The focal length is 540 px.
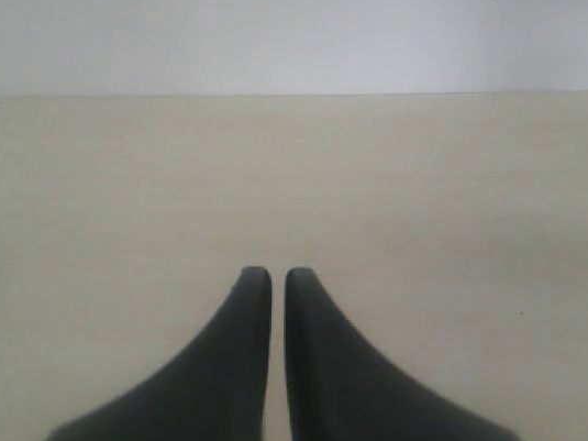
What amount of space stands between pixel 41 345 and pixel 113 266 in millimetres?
77

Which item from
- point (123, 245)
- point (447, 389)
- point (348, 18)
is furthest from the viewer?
point (348, 18)

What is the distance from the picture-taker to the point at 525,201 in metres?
0.461

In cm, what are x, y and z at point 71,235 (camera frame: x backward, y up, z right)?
(-43.5, -1.2, -17.8)

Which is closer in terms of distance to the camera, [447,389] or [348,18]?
[447,389]

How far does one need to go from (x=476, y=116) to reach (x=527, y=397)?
363 mm

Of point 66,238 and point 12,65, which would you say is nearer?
point 66,238

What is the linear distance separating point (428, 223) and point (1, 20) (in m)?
0.525

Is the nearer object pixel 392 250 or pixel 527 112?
pixel 392 250

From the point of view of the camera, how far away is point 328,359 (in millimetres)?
79

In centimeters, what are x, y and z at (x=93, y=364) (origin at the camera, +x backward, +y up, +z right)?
(-33.4, -8.6, -12.1)

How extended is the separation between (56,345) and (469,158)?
0.387 m

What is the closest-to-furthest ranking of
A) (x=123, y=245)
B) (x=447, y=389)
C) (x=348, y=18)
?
(x=447, y=389)
(x=123, y=245)
(x=348, y=18)

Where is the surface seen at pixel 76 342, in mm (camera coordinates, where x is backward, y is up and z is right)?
(-347, -76, -137)

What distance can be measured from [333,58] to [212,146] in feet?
0.619

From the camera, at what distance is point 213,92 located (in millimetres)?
655

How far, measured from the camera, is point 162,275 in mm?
395

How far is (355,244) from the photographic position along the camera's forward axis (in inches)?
16.47

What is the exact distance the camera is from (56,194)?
484mm

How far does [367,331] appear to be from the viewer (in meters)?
0.349

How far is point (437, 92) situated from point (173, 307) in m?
0.436

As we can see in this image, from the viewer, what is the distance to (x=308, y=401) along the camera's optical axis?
6.8 cm

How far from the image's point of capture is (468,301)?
1.208 ft
